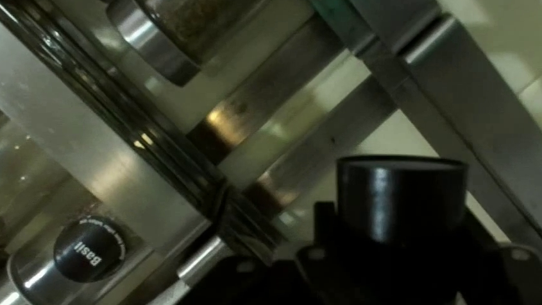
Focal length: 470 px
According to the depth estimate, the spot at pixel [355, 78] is 0.272 m from the camera.
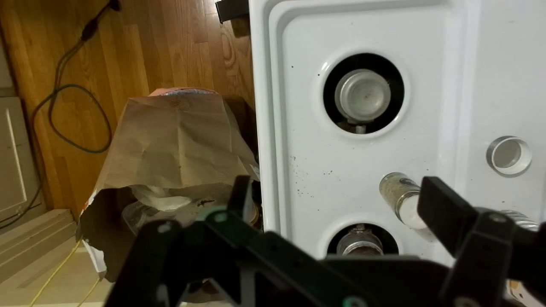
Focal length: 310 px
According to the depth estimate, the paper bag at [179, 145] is 0.613 m from the camera.
